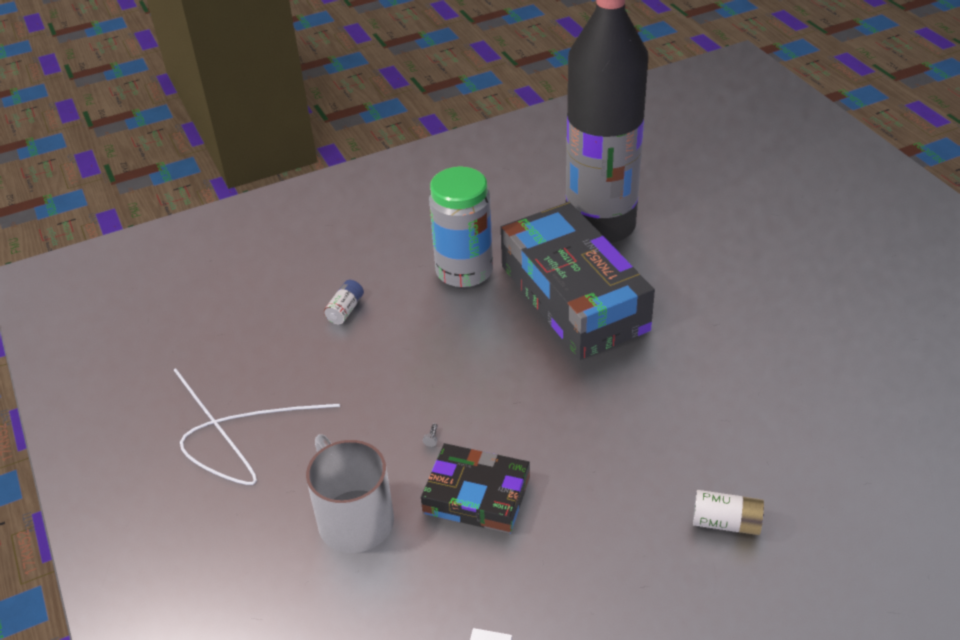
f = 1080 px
Depth to point (698, 219), please. (in meters) Just the number. Answer: 1.35
Hey, which is nearer the camera, the battery seen at (728, 512) or point (538, 154)? Answer: battery seen at (728, 512)
Which has the lower depth value, the mug seen at (348, 481) or point (348, 311)? Answer: mug seen at (348, 481)
